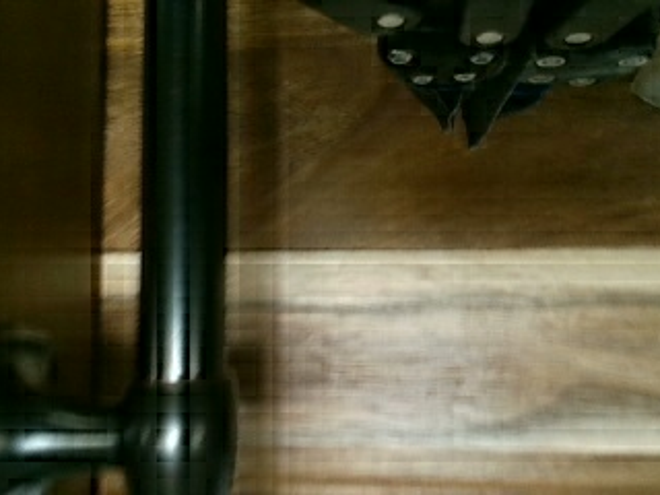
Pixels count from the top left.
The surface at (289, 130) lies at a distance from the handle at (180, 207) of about 79 millimetres.
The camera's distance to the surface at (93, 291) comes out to 225 millimetres.
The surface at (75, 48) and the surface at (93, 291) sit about 83 millimetres from each other.
